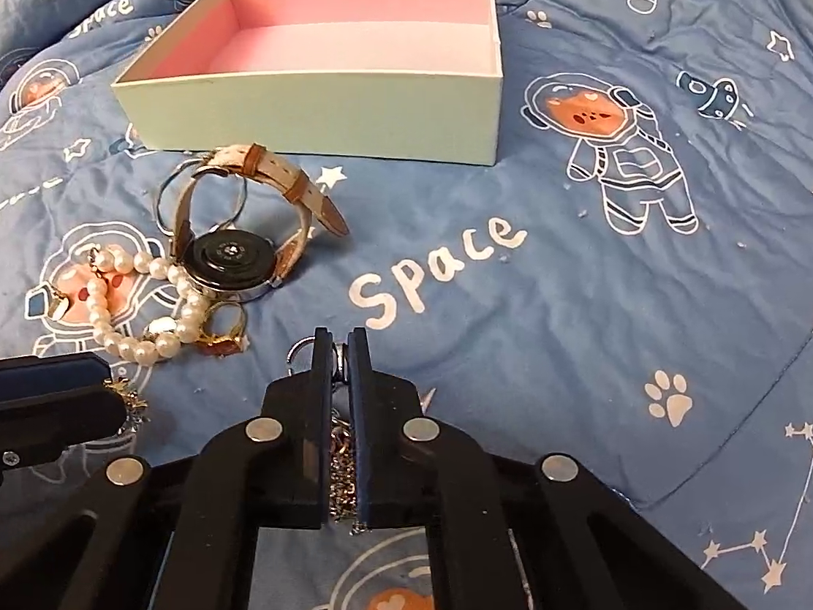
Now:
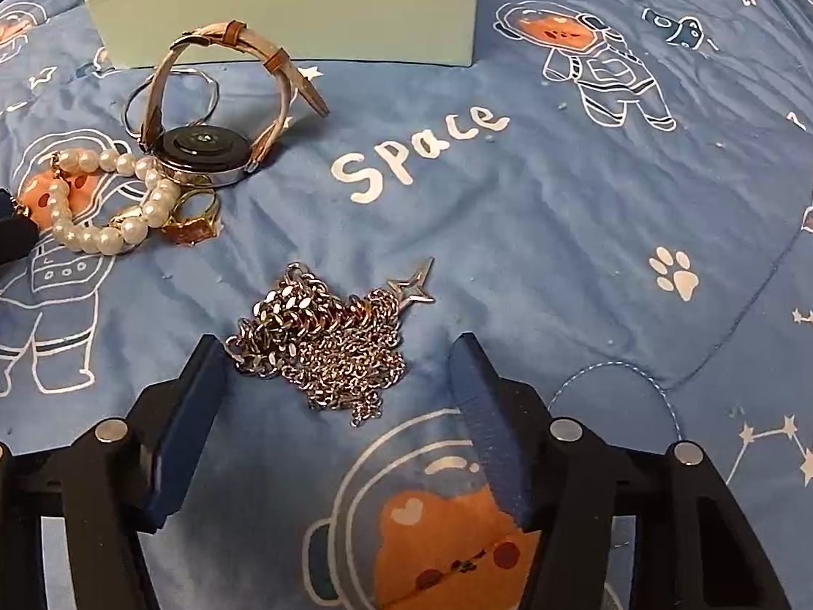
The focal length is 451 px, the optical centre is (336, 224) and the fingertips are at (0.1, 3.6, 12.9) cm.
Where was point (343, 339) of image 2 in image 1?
[350, 462]
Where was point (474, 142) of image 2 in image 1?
[489, 263]
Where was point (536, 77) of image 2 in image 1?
[559, 178]
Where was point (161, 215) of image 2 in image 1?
[192, 331]
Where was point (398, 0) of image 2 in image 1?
[419, 108]
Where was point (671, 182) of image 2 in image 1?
[684, 295]
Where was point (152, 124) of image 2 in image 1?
[181, 235]
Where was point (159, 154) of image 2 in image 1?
[188, 267]
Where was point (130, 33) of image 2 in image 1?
[157, 119]
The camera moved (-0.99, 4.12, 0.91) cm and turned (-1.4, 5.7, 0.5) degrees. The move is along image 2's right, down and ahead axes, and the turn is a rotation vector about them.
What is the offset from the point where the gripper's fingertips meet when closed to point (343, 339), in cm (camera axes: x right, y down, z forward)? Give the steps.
In image 1: (350, 462)
Lens distortion: too large to triangulate
Depth: about 12.3 cm
Right of the camera = (x - centre x) * depth / focal length = (343 - 336) * 12.3 / 451 = 0.2 cm
Down from the camera = (y - centre y) * depth / focal length = (339 - 224) * 12.3 / 451 = 3.1 cm
From the fingertips = (right, down, depth) - fingertips = (0.2, 3.1, 12.3) - (0.1, 3.6, 12.9) = (0.1, -0.5, -0.6) cm
If I closed now, would that point be between the fingertips? yes
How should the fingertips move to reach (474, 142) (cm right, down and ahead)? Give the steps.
In image 1: (489, 263)
Lens distortion: small
Corrected for the turn = (489, 263) rotated by (1.4, -5.7, -0.5) degrees = (441, 250)
Shift in y = 250 - 142 = 108 px
Pixels from centre = 250 - 224 = 26 px
Depth = (focal length * move down - pixels from centre * move ahead) / shift = (451 * 4.12 - 26 * 0.91) / 108 = (1858.12 - 23.66) / 108 = 1834.46 / 108 = 17.0 cm
Right of the camera: about 5.5 cm
Down from the camera: about -3.2 cm
From the fingertips = (right, down, depth) - fingertips = (5.5, -3.2, 17.0) - (0.1, 3.6, 12.9) = (5.4, -6.8, 4.1) cm
If I closed now, would that point be between the fingertips? no
